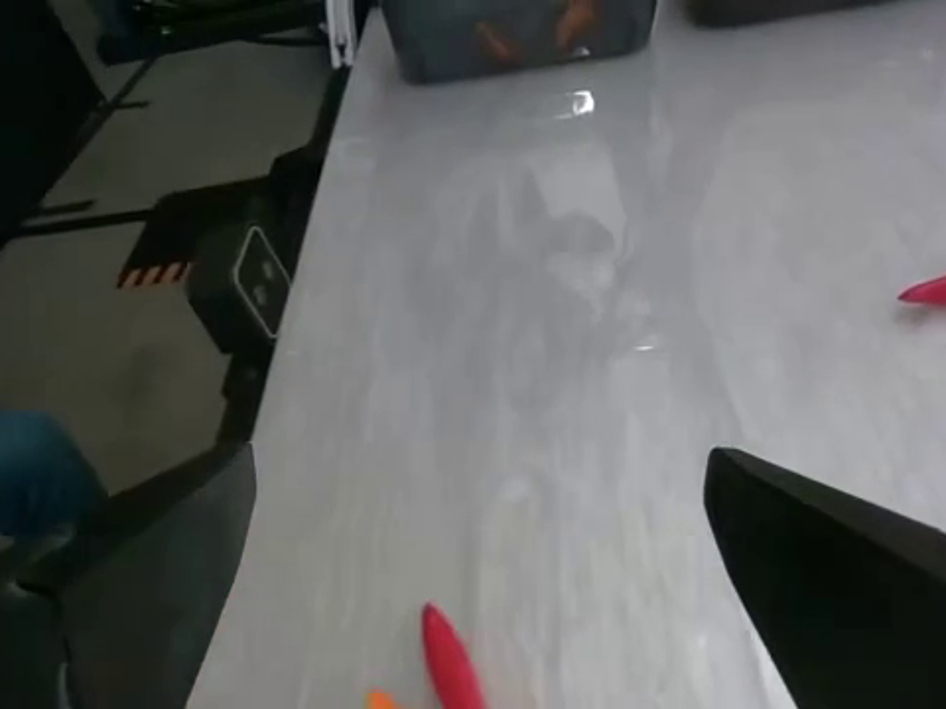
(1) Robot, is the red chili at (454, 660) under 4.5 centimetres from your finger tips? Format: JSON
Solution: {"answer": false}
